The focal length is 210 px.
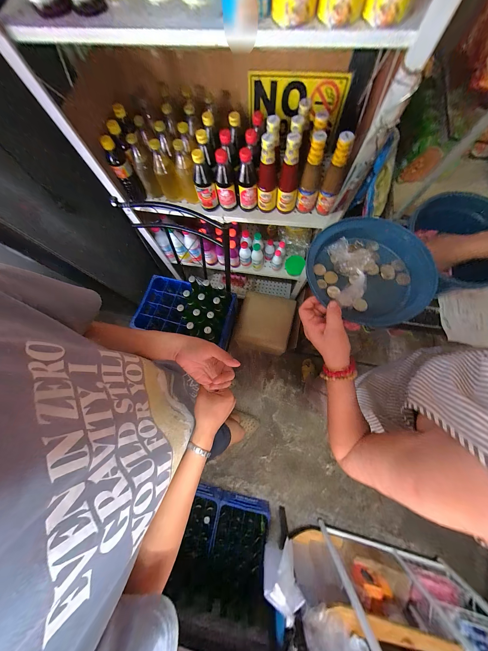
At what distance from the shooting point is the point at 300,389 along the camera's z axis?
4.236 ft

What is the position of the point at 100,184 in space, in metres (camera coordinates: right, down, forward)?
(-0.417, -0.409, 0.601)

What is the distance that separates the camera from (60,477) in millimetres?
182

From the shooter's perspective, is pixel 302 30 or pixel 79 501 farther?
pixel 302 30

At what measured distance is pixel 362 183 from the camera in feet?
1.669

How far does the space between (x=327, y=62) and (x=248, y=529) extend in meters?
1.782

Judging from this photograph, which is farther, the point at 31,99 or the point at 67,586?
the point at 31,99

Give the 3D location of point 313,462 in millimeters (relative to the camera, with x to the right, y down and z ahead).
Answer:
(409, 809, 1228)

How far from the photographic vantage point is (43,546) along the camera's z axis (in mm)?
158

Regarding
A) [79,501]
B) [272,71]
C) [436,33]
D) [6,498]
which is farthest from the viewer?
[272,71]

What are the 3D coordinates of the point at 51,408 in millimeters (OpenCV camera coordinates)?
(-192, 83, 207)

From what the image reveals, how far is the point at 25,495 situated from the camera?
157mm

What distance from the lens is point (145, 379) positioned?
0.372 meters

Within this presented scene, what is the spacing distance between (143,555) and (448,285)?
0.687 metres

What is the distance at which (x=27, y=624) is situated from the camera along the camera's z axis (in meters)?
0.136

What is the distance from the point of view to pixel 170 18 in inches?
12.51

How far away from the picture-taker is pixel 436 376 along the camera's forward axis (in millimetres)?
313

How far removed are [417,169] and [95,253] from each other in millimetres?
1155

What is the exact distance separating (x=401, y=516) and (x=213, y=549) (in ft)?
3.437

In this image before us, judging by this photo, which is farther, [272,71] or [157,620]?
[272,71]

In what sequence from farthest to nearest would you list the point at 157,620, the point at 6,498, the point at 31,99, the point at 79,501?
the point at 31,99
the point at 157,620
the point at 79,501
the point at 6,498

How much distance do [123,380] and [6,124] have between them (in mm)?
707

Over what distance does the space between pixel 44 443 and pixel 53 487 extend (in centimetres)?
3.8
